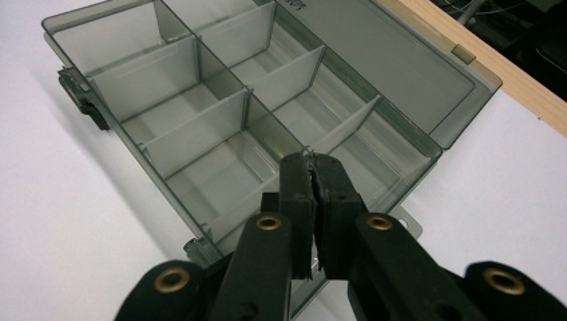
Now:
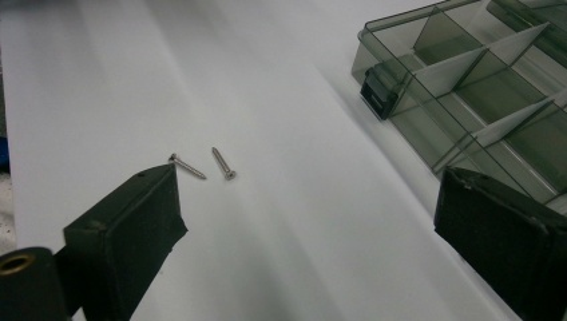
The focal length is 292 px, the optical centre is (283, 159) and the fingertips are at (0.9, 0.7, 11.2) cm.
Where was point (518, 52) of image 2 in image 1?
[266, 32]
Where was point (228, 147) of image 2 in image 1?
out of view
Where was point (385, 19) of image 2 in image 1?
[68, 14]
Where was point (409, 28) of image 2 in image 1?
[131, 18]
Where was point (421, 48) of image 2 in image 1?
[168, 37]
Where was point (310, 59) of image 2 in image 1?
[26, 65]
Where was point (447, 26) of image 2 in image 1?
[167, 13]
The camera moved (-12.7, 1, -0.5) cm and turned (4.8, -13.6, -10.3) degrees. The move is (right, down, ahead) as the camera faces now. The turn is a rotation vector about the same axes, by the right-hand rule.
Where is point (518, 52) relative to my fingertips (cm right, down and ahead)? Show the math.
Same point in image 1: (266, 32)
Lens distortion: small
With the camera's turn undone = (266, 32) rotated by (-4.8, 13.6, 10.3) degrees = (356, 63)
Shift in x = 356 - 518 = -162 px
Pixels from centre = 356 - 283 = 73 px
Depth = (focal length · move right - pixels from centre · move ahead) / shift = (292 · (-12.7) - 73 · (-0.5)) / (-162) = (-3708.4 - (-36.5)) / (-162) = -3671.9 / (-162) = 22.7 cm
Right of the camera ≈ 18.5 cm
Down from the camera ≈ -8.4 cm
From the fingertips = (right, down, depth) - fingertips = (18.5, -8.4, 22.7) - (0.9, 0.7, 11.2) = (17.6, -9.1, 11.5) cm
Would closing now pinch that exact spot? no
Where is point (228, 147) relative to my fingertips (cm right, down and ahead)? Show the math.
Same point in image 1: out of view, so can't triangulate
Estimated depth ≈ 18.3 cm
Right of the camera = (x - centre x) · depth / focal length = (228 - 283) · 18.3 / 292 = -3.4 cm
Down from the camera = (y - centre y) · depth / focal length = (147 - 159) · 18.3 / 292 = -0.8 cm
From the fingertips = (right, down, depth) - fingertips = (-3.4, -0.8, 18.3) - (0.9, 0.7, 11.2) = (-4.3, -1.5, 7.1) cm
Would closing now pinch that exact spot? no
